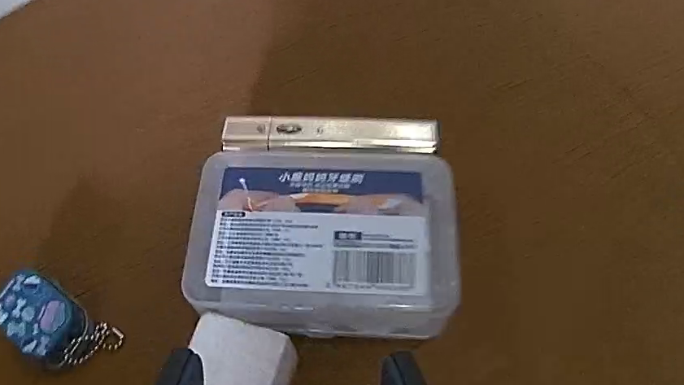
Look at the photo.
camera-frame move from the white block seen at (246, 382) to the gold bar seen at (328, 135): 2.7cm to the right, 8.0cm up and 3.0cm forward
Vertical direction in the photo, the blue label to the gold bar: up.
